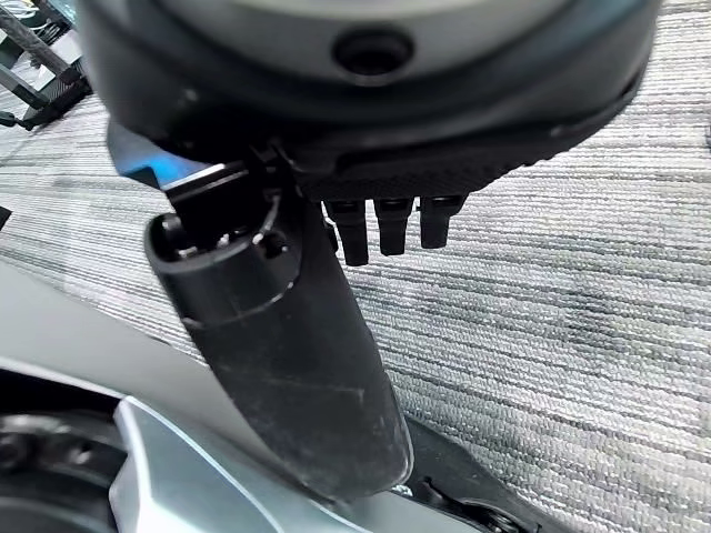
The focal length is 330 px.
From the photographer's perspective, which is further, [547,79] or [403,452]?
[403,452]

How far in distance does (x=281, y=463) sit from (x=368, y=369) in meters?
0.034

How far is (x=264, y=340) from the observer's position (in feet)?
0.210

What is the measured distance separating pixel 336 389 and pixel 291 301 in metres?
0.024

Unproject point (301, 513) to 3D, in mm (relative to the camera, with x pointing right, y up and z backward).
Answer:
(-12, -55, -79)

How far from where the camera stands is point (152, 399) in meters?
0.071

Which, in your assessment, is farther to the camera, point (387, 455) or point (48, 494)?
point (387, 455)

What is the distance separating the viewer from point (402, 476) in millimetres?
96

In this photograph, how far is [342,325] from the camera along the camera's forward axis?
0.241ft

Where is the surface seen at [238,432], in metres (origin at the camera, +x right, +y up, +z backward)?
(-0.028, -0.038, -0.081)

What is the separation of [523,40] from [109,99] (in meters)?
0.057

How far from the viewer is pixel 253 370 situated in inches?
2.63

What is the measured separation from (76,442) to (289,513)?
4.5 cm

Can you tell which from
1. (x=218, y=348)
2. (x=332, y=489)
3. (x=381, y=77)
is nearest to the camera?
(x=381, y=77)

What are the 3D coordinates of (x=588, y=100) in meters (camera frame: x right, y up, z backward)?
(0.033, 0.025, -0.047)

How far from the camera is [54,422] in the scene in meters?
0.056

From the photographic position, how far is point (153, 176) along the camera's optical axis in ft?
0.202

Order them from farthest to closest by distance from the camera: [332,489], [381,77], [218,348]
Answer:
[332,489], [218,348], [381,77]

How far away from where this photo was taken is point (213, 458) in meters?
0.071

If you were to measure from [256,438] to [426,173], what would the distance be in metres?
0.073

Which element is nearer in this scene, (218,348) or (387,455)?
(218,348)

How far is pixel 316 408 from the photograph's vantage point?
0.243 ft

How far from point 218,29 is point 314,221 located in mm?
36
